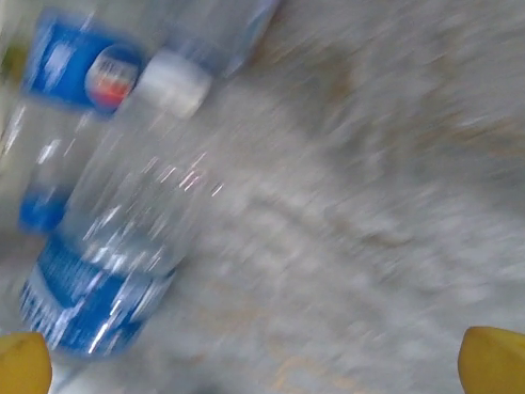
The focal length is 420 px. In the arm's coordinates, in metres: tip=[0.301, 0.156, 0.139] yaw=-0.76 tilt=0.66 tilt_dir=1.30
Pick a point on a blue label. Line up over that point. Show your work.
Blue label: at (84, 66)
Spot straight below the gripper: (340, 293)
Error right in the picture ≈ -0.110 m
Error up in the picture ≈ 0.113 m
Picture right, in the arm's axes = (cos(yaw), sin(yaw)) = (cos(-0.76), sin(-0.76)) = (0.725, -0.689)
Picture up, in the arm's axes = (-sin(yaw), cos(yaw)) = (0.689, 0.725)
Move = error right · picture right + error up · picture up = -0.110 · (0.725, -0.689) + 0.113 · (0.689, 0.725) = (-0.002, 0.158) m
Goal = tip + move = (0.301, 0.156) + (-0.002, 0.158) = (0.299, 0.314) m
Length of the move = √((-0.002)² + 0.158²) = 0.158 m
Already lined up (within 0.02 m)? 0.158 ≥ 0.02, so no
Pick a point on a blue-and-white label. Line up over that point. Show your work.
Blue-and-white label: at (90, 312)
Spot straight below the gripper: (340, 293)
Error right in the picture ≈ -0.101 m
Error up in the picture ≈ -0.005 m
Picture right, in the arm's axes = (cos(yaw), sin(yaw)) = (cos(-0.76), sin(-0.76)) = (0.725, -0.689)
Picture up, in the arm's axes = (-sin(yaw), cos(yaw)) = (0.689, 0.725)
Move = error right · picture right + error up · picture up = -0.101 · (0.725, -0.689) + (-0.005) · (0.689, 0.725) = (-0.077, 0.066) m
Goal = tip + move = (0.301, 0.156) + (-0.077, 0.066) = (0.224, 0.222) m
Length of the move = √((-0.077)² + 0.066²) = 0.101 m
Already lined up (within 0.02 m)? 0.101 ≥ 0.02, so no
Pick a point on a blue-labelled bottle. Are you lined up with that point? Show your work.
Blue-labelled bottle: at (104, 272)
Spot straight below the gripper: (340, 293)
Error right in the picture ≈ -0.094 m
Error up in the picture ≈ 0.014 m
Picture right, in the arm's axes = (cos(yaw), sin(yaw)) = (cos(-0.76), sin(-0.76)) = (0.725, -0.689)
Picture up, in the arm's axes = (-sin(yaw), cos(yaw)) = (0.689, 0.725)
Move = error right · picture right + error up · picture up = -0.094 · (0.725, -0.689) + 0.014 · (0.689, 0.725) = (-0.059, 0.075) m
Goal = tip + move = (0.301, 0.156) + (-0.059, 0.075) = (0.242, 0.231) m
Length of the move = √((-0.059)² + 0.075²) = 0.095 m
Lined up (within 0.02 m)? 0.095 ≥ 0.02, so no
